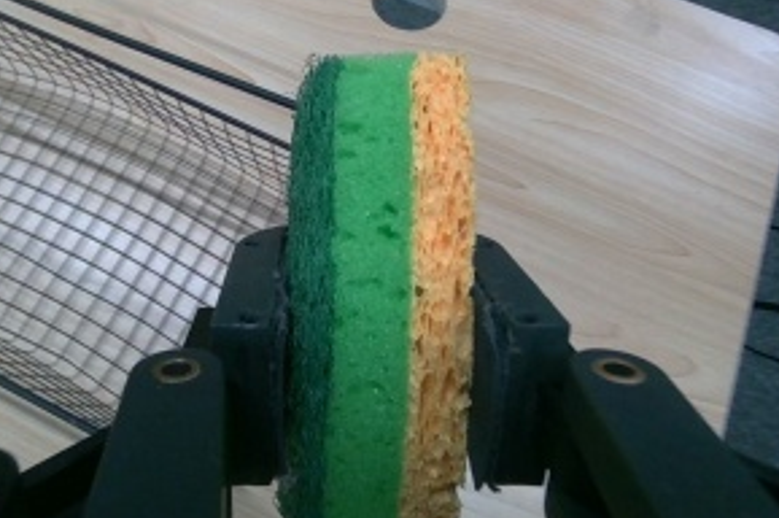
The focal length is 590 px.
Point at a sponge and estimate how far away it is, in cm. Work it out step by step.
Location: (381, 192)
Opposite edges: (293, 301), (471, 307)
Span in the image = √((471 - 293)² + (307 - 301)²) = 178 px
True span ≈ 2.5 cm
Depth = focal length × true span / span in the image = 590 × 2.5 / 178 = 8.3 cm
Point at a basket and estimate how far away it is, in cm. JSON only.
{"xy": [55, 273], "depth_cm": 32.1}
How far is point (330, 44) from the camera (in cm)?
37.4
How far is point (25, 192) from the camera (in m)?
0.338
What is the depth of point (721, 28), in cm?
38.3
